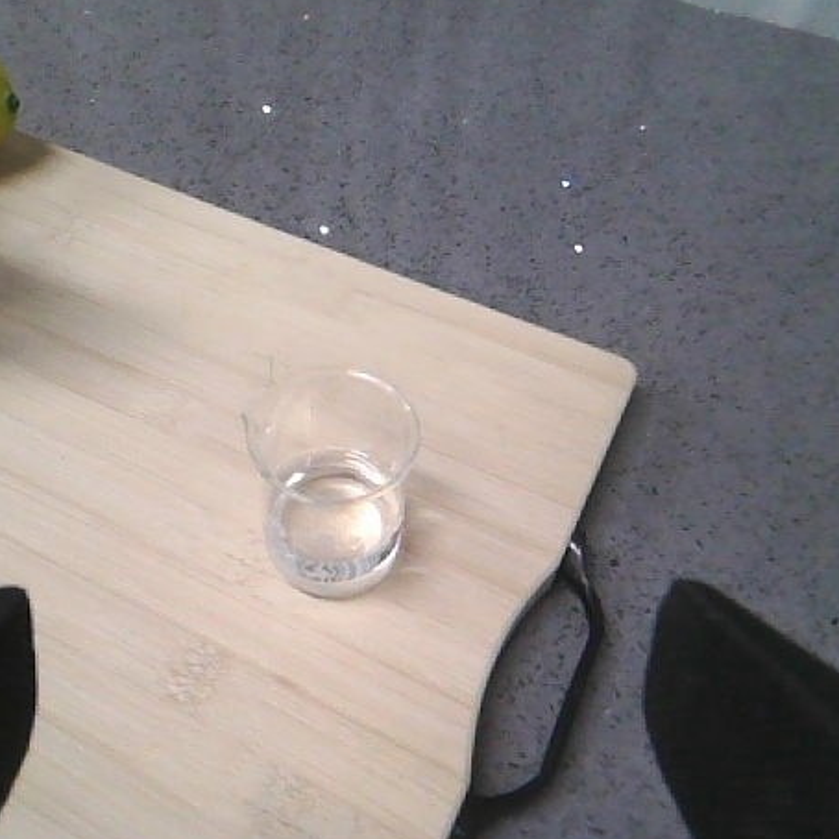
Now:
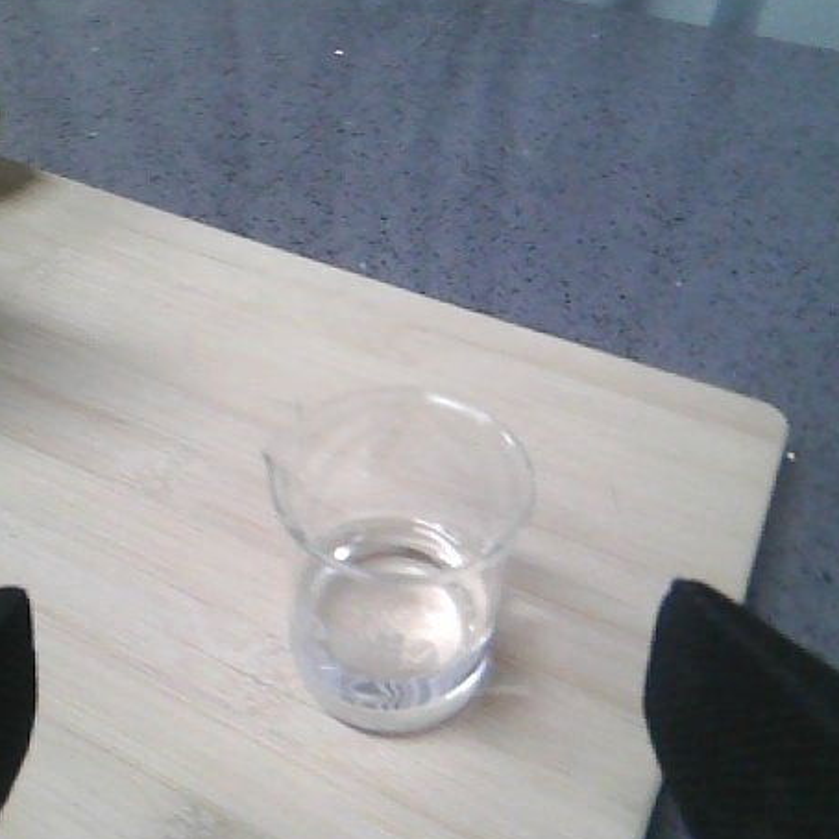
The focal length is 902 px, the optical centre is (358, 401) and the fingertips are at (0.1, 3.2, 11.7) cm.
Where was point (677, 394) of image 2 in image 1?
[556, 350]
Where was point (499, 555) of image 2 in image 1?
[403, 480]
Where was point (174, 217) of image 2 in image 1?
[167, 190]
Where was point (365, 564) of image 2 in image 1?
[314, 485]
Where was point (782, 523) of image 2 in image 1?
[628, 451]
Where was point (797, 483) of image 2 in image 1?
[644, 418]
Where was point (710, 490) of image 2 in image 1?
[570, 427]
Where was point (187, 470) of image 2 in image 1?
[188, 409]
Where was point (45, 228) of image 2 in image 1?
[61, 200]
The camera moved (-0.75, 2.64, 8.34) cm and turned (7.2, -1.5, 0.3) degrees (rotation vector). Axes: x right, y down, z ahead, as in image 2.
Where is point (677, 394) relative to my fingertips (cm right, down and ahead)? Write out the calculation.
Same point in image 1: (556, 350)
Lens distortion: small
Corrected for the turn = (556, 350) rotated by (-7.2, 1.5, -0.3) degrees = (581, 462)
Parallax in x = 581 - 677 = -96 px
Pixels from centre = 581 - 358 = 223 px
Depth = (focal length * move right - pixels from centre * move ahead) / parallax = (902 * (-0.75) - 223 * 8.34) / (-96) = (-676.5 - 1859.82) / (-96) = -2536.32 / (-96) = 26.4 cm
Right of the camera = (x - centre x) * depth / focal length = (677 - 358) * 26.4 / 902 = 9.3 cm
Down from the camera = (y - centre y) * depth / focal length = (394 - 401) * 26.4 / 902 = -0.2 cm
From the fingertips = (right, down, depth) - fingertips = (9.3, -0.2, 26.4) - (0.1, 3.2, 11.7) = (9.2, -3.4, 14.7) cm
Would closing now pinch that exact spot? no
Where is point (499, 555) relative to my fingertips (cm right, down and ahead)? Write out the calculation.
Same point in image 1: (403, 480)
Lens distortion: small
Corrected for the turn = (403, 480) rotated by (-7.2, 1.5, -0.3) degrees = (429, 596)
Parallax in x = 429 - 499 = -70 px
Pixels from centre = 429 - 358 = 71 px
Depth = (focal length * move right - pixels from centre * move ahead) / parallax = (902 * (-0.75) - 71 * 8.34) / (-70) = (-676.5 - 592.14) / (-70) = -1268.64 / (-70) = 18.1 cm
Right of the camera = (x - centre x) * depth / focal length = (499 - 358) * 18.1 / 902 = 2.8 cm
Down from the camera = (y - centre y) * depth / focal length = (555 - 401) * 18.1 / 902 = 3.1 cm
From the fingertips = (right, down, depth) - fingertips = (2.8, 3.1, 18.1) - (0.1, 3.2, 11.7) = (2.7, -0.1, 6.4) cm
Would closing now pinch that exact spot? no
